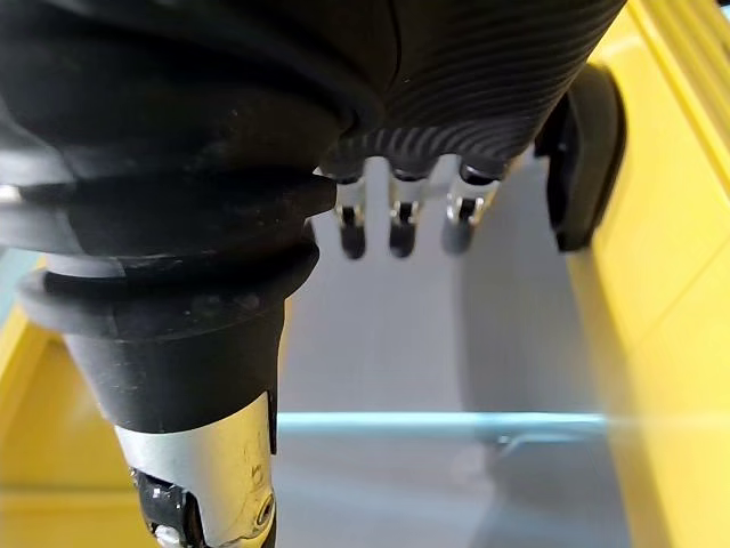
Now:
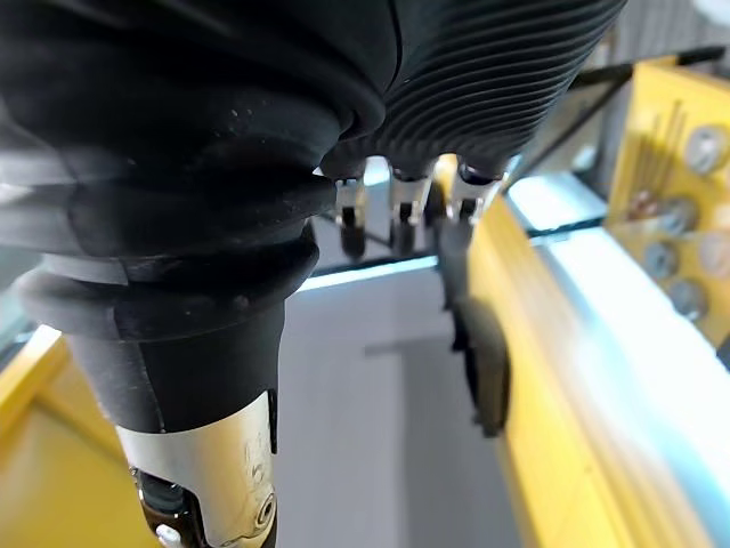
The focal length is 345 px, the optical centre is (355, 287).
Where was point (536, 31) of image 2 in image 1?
on the gripper
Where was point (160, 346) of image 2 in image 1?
on the gripper
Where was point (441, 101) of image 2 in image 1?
on the gripper
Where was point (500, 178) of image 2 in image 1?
on the gripper
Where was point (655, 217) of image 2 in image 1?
out of view
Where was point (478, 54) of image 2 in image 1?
on the gripper
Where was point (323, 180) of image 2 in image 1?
on the gripper
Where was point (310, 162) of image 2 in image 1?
on the gripper
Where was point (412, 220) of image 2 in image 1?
on the gripper
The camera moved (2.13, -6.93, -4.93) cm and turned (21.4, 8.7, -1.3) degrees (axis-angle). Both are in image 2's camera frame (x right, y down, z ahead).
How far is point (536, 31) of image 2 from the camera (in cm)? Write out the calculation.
Same point in image 1: it moves with the camera, so can't triangulate
Depth by eye ≈ 6.8 cm
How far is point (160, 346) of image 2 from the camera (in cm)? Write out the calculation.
Same point in image 1: it moves with the camera, so can't triangulate
Depth by eye ≈ 6.2 cm
